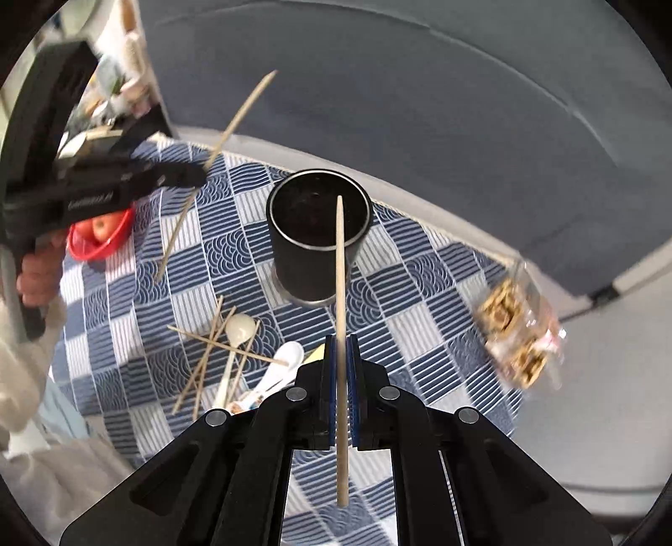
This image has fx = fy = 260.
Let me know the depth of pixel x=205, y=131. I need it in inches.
19.7
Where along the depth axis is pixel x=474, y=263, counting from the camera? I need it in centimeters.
43.5
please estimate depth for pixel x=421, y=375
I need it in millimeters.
355
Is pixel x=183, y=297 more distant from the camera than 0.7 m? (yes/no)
No.
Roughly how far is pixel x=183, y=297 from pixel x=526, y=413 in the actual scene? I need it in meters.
0.644
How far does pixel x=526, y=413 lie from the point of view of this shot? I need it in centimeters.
34.1
